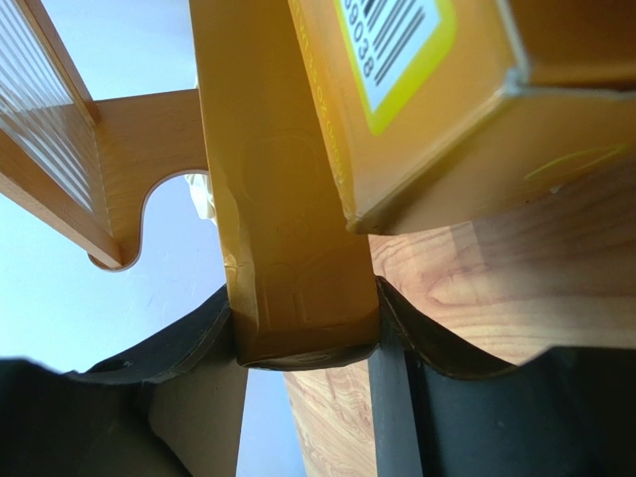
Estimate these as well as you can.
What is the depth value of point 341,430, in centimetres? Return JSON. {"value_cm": 39.2}
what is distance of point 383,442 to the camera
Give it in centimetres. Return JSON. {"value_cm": 11.3}
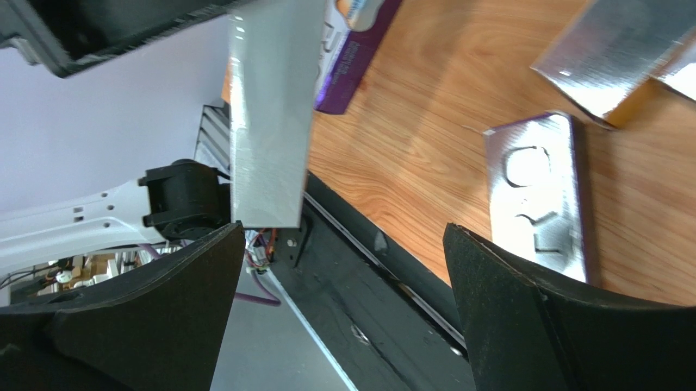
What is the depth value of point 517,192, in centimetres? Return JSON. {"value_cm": 20.1}
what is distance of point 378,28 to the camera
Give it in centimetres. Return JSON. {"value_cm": 32.1}
